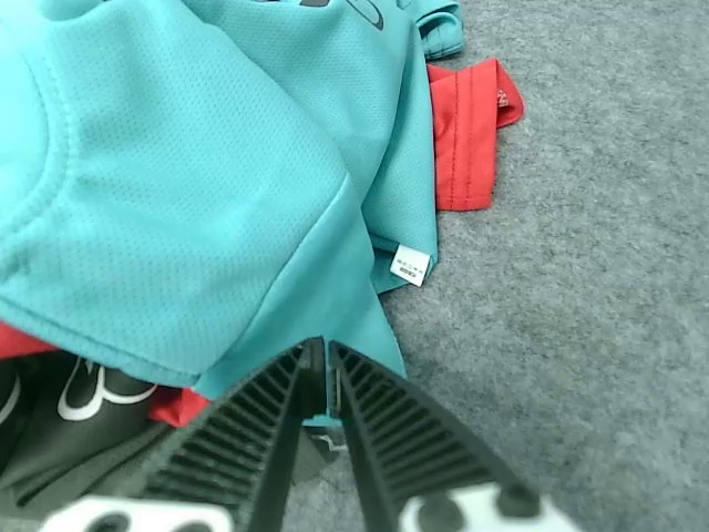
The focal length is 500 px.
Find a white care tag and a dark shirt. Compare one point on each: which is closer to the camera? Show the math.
White care tag: pixel (410, 266), depth ≈ 19.3 cm
Dark shirt: pixel (67, 417), depth ≈ 13.9 cm
Comparison: 13.9 < 19.3
Closer: dark shirt
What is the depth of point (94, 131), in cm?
10.9
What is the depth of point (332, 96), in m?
0.181
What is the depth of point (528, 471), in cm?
17.9
